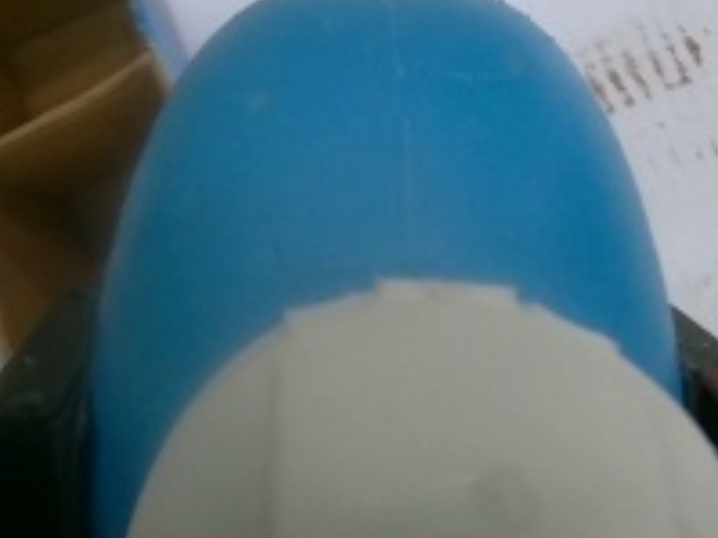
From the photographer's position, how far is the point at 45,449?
71 mm

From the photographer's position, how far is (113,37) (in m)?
0.440

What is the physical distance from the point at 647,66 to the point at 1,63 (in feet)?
1.179

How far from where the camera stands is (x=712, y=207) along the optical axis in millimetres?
453

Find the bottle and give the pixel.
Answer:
[395, 222]

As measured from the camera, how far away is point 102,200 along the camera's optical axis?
41.9 centimetres

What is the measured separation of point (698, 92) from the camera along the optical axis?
0.452 m

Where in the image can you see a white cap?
[438, 507]

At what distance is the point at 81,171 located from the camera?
14.75 inches

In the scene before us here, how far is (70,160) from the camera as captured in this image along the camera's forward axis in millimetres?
349

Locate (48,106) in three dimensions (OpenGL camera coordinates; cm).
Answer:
(-18.0, 9.4, -43.9)

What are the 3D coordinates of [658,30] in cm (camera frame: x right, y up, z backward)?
(16.4, 13.1, -45.2)

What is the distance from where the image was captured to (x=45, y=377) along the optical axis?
0.251 feet
